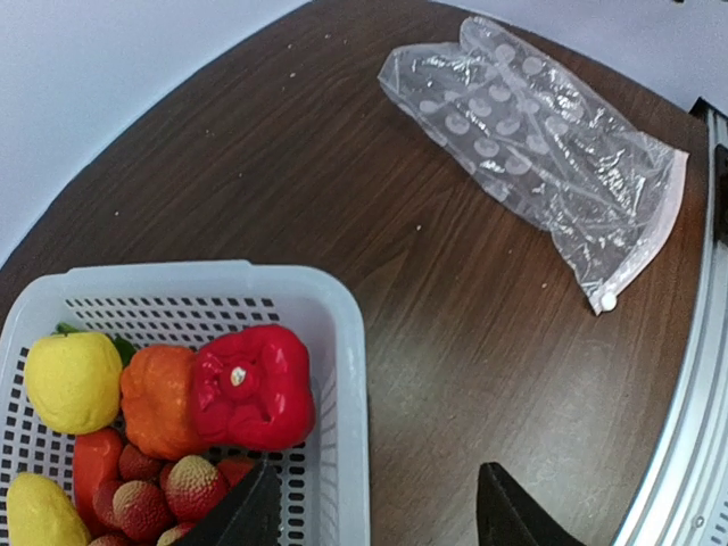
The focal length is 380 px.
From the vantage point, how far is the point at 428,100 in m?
0.344

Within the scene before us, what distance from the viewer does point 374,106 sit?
1.331 ft

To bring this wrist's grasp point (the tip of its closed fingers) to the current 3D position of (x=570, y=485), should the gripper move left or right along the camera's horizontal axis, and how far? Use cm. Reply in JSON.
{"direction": "right", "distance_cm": 14.3}

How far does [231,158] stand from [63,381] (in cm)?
28.4

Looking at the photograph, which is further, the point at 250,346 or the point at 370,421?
the point at 370,421

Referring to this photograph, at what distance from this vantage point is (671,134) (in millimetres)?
388

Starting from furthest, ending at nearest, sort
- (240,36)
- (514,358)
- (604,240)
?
(240,36), (604,240), (514,358)

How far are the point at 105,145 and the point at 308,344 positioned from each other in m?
0.455

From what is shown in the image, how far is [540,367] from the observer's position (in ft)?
0.886

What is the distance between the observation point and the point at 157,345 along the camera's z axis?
0.222m

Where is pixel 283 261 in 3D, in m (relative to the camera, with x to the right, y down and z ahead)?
(-0.077, -0.020, 0.321)

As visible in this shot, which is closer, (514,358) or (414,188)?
(514,358)

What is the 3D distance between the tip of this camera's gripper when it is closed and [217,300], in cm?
15.6

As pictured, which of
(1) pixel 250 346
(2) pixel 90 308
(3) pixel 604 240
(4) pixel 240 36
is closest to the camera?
(1) pixel 250 346

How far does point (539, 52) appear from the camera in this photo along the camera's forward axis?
379 millimetres

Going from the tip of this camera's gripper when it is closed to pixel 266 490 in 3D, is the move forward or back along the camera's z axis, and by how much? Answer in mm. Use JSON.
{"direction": "back", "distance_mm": 17}

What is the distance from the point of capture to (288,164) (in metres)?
0.371

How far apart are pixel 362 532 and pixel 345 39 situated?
1.903 ft

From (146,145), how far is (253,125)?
15.1 cm

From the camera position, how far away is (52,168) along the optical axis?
377 mm

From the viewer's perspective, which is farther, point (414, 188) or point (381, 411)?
point (414, 188)

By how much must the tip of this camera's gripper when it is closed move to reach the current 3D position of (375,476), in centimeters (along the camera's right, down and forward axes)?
(0.0, 8.0, 15.0)

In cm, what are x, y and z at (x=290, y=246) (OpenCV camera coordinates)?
(-7.3, -3.3, 32.7)

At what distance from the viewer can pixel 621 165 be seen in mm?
331

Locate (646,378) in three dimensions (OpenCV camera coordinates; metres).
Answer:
(0.228, 0.079, 0.258)

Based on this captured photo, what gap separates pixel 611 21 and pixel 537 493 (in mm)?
654
